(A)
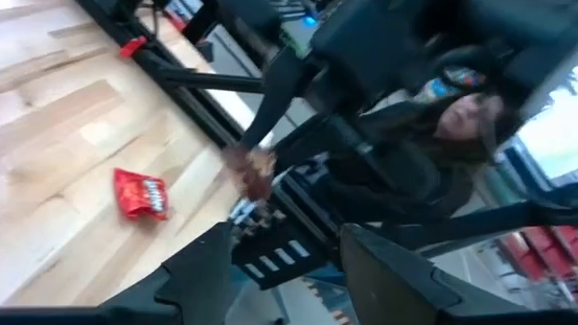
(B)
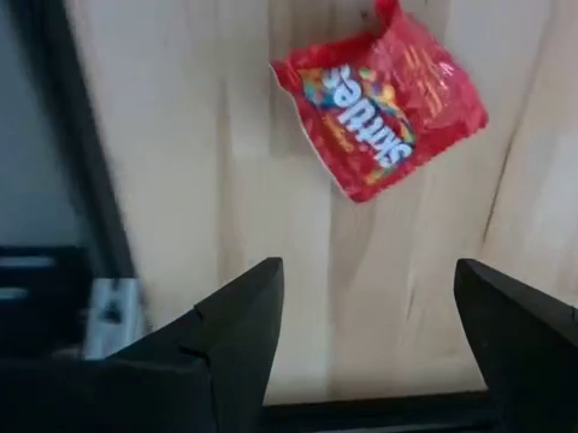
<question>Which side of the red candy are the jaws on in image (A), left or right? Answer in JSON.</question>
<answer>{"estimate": "right"}</answer>
